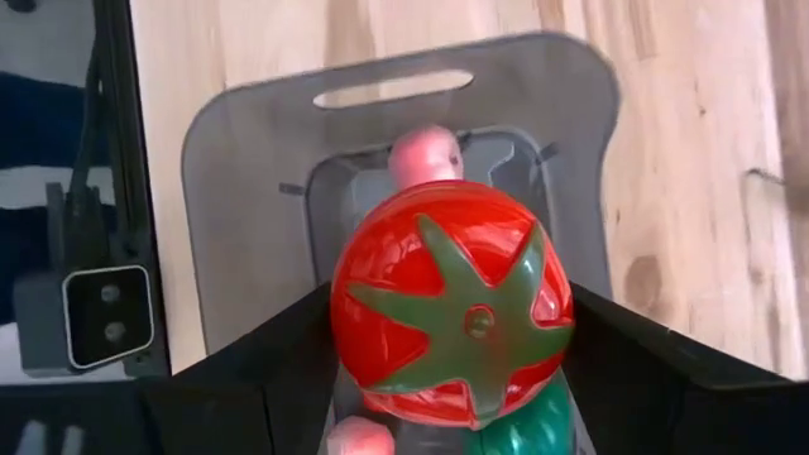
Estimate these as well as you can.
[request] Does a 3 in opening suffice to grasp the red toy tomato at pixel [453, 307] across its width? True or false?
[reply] True
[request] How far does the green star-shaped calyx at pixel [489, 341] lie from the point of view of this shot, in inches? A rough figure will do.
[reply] 3 in, roughly.
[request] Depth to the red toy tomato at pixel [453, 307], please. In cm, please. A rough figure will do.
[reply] Approximately 8 cm.
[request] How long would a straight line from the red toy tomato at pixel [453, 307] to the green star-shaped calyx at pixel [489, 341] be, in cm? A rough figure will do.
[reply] Roughly 1 cm.
